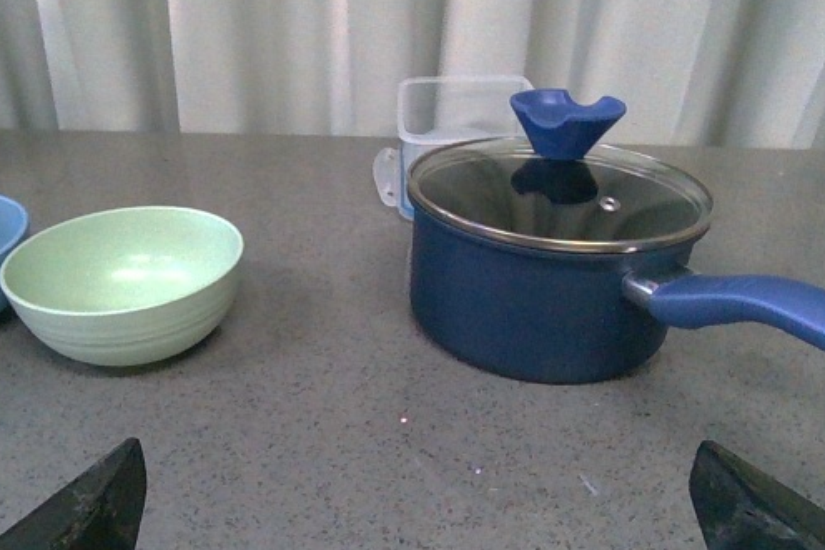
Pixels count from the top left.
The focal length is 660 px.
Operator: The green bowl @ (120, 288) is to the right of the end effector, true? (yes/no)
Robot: No.
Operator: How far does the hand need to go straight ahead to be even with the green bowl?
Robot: Approx. 312 millimeters.
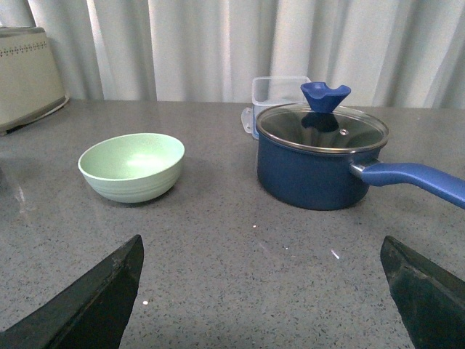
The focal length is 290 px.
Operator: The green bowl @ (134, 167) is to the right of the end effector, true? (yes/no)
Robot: No.
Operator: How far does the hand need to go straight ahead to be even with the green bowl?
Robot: Approx. 316 millimeters.
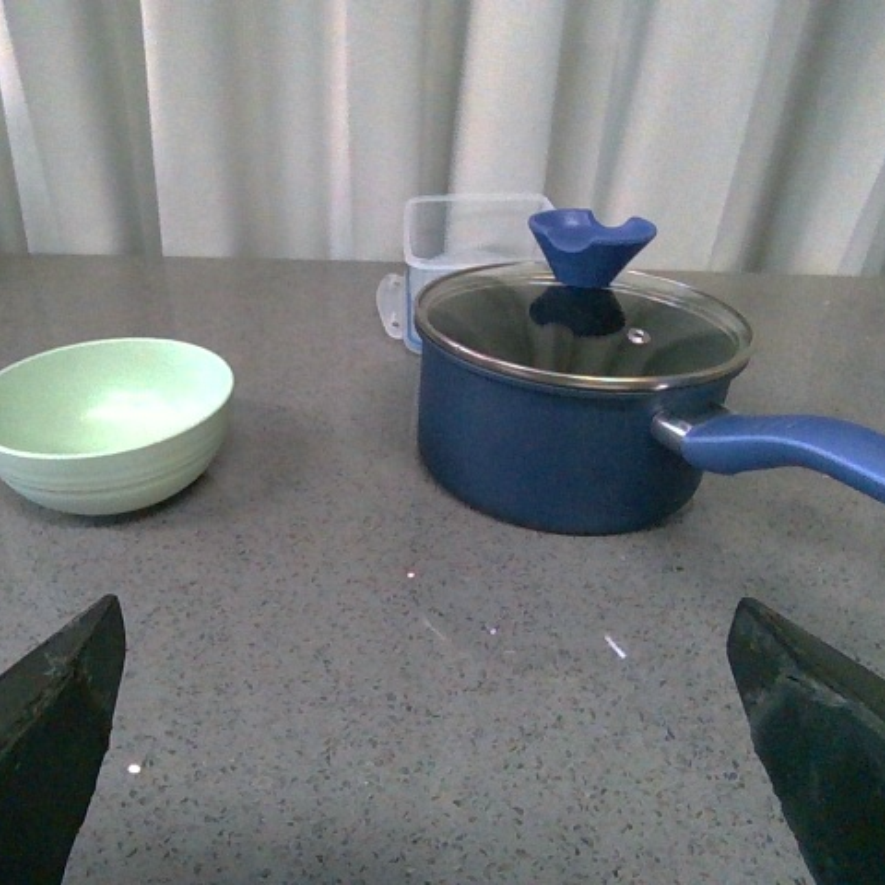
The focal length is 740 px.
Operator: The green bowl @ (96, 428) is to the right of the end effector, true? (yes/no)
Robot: No.
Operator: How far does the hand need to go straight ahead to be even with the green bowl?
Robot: Approx. 313 millimeters.
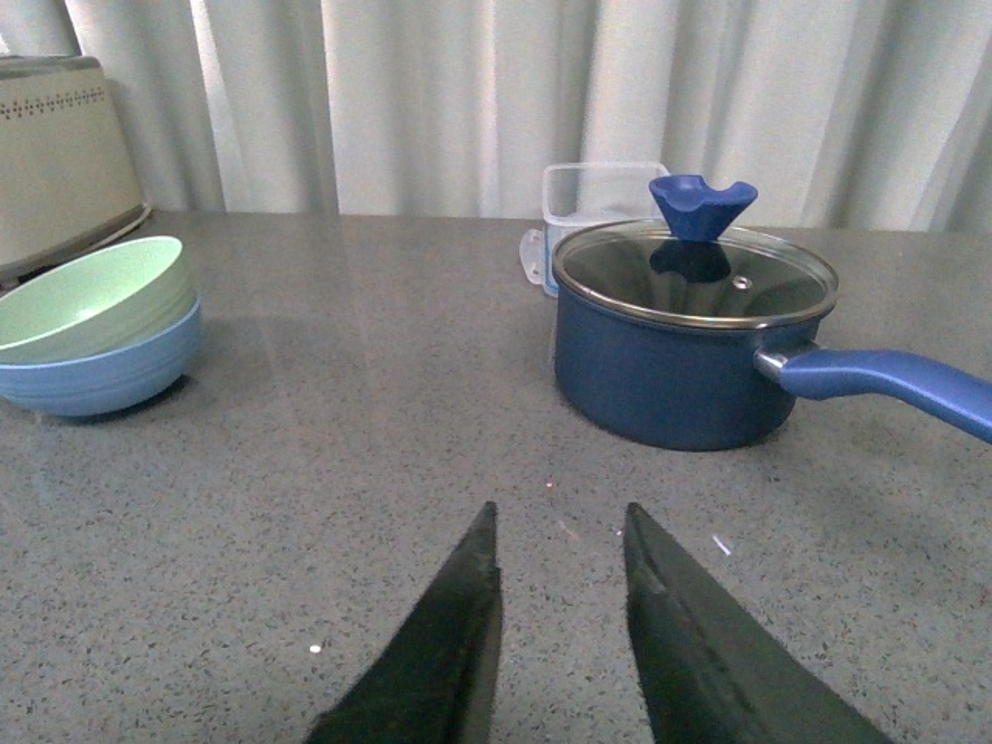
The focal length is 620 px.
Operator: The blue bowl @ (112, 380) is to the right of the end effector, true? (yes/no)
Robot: No.
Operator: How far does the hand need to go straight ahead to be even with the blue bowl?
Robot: Approx. 242 millimeters.
